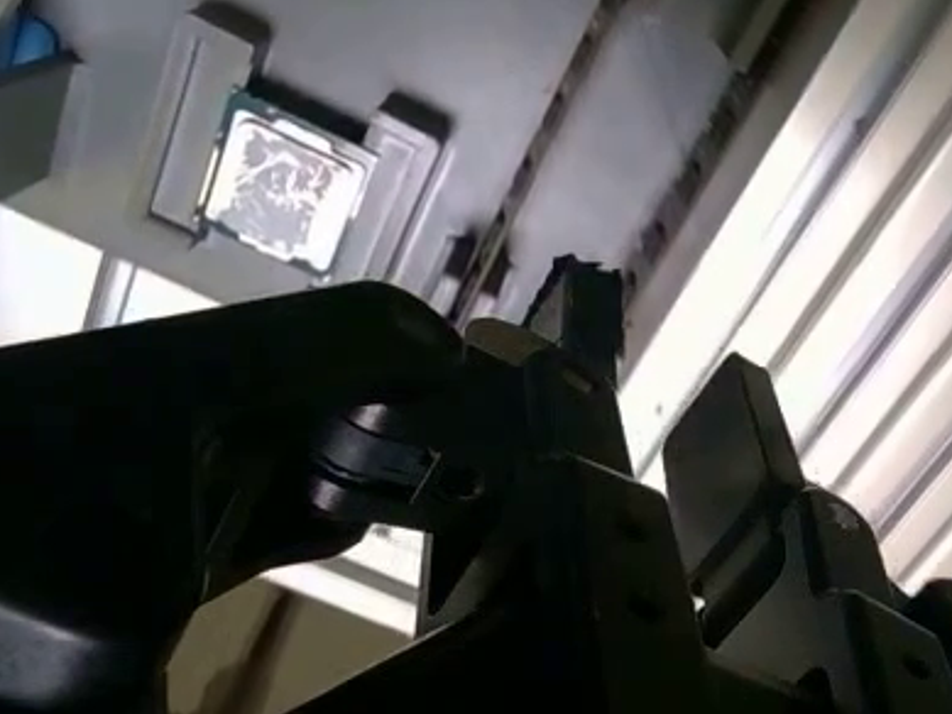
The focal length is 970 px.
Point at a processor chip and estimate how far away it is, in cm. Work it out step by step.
Position in the image: (287, 184)
Edges: (219, 156), (352, 219)
Size in pixels = sqrt((352 - 219)^2 + (219 - 156)^2) = 147 px
Actual size ≈ 3.5 cm
Depth = focal length * actual size / size in pixels = 970 * 3.5 / 147 = 23.1 cm
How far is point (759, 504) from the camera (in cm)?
12.4
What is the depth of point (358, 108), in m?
0.24
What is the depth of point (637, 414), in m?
0.29
